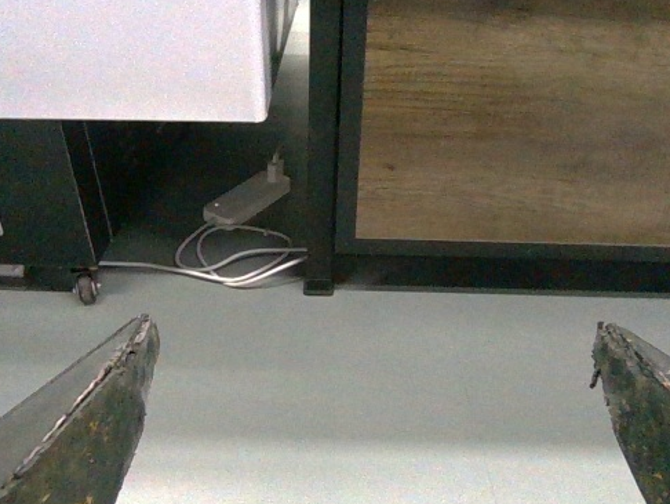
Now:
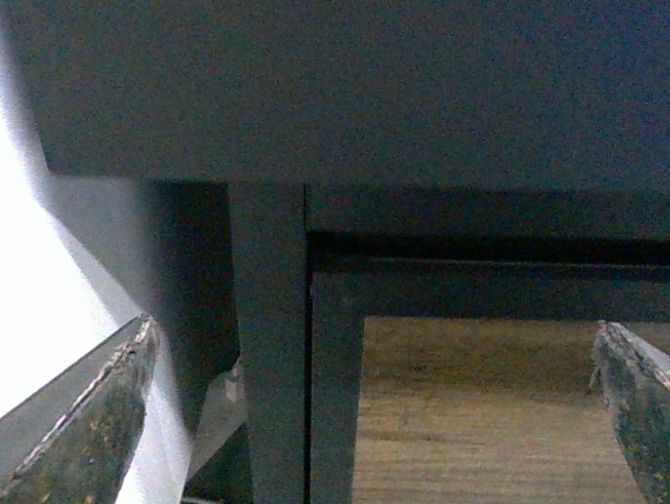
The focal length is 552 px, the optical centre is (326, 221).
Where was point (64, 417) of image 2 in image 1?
on the gripper
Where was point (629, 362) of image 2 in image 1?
on the gripper
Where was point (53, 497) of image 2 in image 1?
on the gripper
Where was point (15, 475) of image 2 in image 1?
on the gripper
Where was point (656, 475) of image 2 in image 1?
on the gripper
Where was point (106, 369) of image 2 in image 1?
on the gripper
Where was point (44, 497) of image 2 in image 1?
on the gripper
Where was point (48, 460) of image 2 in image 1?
on the gripper
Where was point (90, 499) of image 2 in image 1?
on the gripper
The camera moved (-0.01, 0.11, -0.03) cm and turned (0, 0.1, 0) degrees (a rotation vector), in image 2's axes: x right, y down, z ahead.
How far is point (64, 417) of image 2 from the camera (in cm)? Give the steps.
Match in image 1: it moves with the camera, so can't triangulate
Depth by eye ≈ 7.2 cm
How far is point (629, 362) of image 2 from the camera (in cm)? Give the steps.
Match in image 1: it moves with the camera, so can't triangulate
Depth by eye ≈ 9.0 cm
